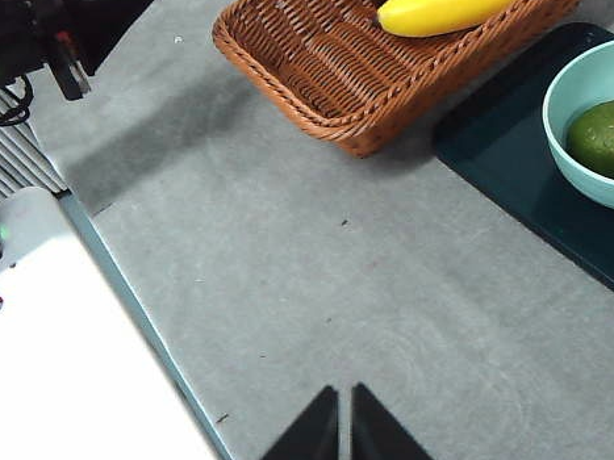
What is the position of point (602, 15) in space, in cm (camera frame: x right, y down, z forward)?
(23.3, -17.0, 46.7)

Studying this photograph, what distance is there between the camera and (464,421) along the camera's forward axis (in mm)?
326

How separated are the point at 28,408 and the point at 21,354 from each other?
45 millimetres

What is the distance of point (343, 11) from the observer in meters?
0.532

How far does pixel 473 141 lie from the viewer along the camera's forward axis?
43.0cm

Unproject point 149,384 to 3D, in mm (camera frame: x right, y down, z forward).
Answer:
(-105, 103, 398)

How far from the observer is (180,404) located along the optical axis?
1.259ft

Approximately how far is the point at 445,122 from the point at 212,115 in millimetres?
207

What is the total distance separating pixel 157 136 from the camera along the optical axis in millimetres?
539

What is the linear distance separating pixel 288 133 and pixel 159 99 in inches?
5.78

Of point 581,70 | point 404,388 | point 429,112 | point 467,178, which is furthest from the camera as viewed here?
point 429,112

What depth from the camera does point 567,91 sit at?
37.2 centimetres

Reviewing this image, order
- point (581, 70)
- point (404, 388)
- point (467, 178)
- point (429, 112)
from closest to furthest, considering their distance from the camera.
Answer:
point (404, 388) < point (581, 70) < point (467, 178) < point (429, 112)

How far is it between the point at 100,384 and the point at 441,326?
0.233 meters

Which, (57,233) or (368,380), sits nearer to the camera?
(368,380)

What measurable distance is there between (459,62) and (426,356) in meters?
0.198

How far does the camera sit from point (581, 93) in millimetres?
380

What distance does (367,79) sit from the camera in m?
0.491

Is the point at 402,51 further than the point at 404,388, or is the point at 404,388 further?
the point at 402,51

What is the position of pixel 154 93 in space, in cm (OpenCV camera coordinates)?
(-14.2, -12.7, 57.2)

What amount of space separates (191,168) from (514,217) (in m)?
0.264

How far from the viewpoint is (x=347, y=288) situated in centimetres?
39.5

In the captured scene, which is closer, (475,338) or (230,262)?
(475,338)
